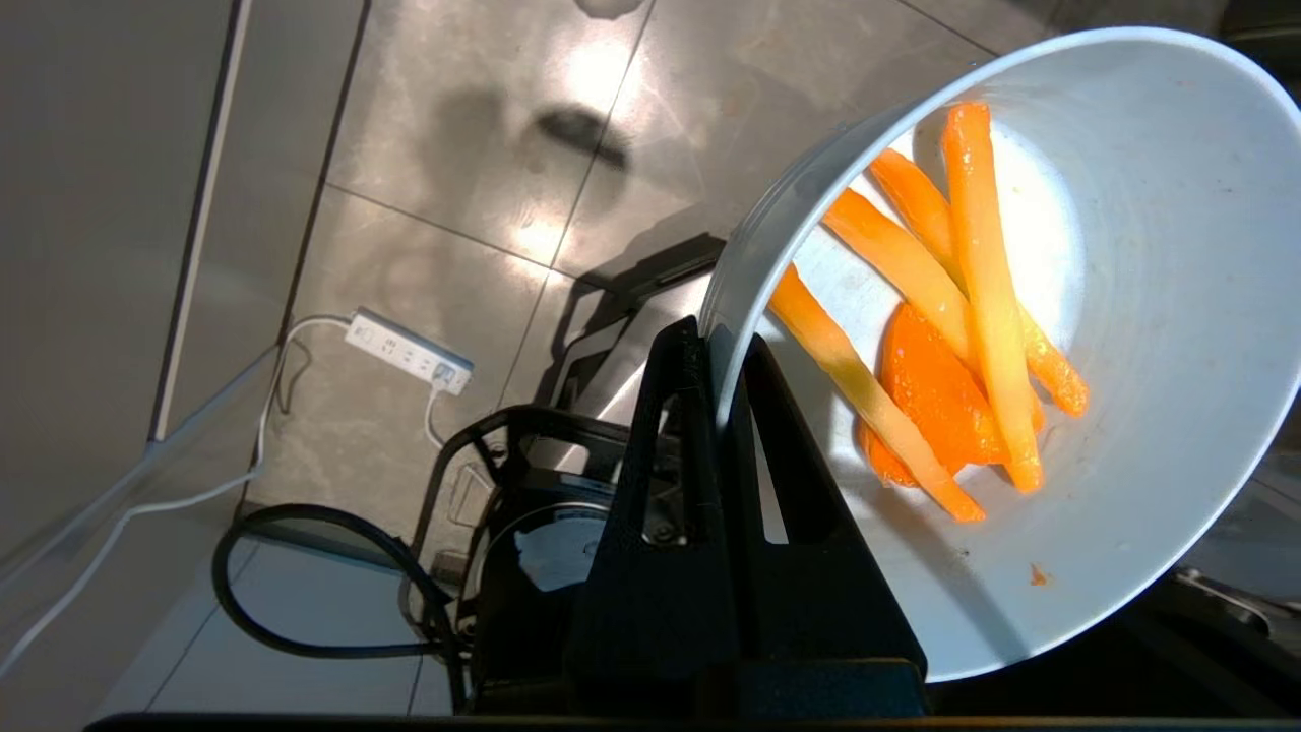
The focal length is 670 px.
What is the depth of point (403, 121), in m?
1.00
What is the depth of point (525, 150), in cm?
104.3
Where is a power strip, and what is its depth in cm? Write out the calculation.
Position in the image: (377, 333)
Edge pixels: (351, 322), (468, 382)
Size in the image = √((468 - 351)² + (382 - 322)²) = 131 px
True size ≈ 21.1 cm
Depth = focal length · true size / size in the image = 670 · 21.1 / 131 = 107.9 cm
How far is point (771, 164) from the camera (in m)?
1.09
